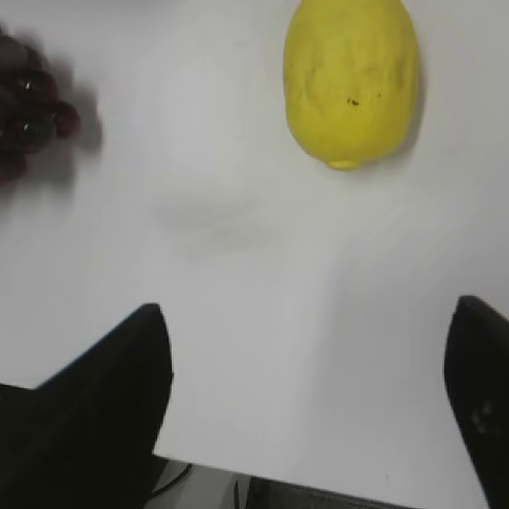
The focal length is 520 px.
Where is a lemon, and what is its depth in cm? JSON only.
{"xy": [351, 76], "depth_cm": 22.3}
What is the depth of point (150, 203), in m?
0.306
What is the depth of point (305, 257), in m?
0.302
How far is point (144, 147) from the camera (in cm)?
30.2
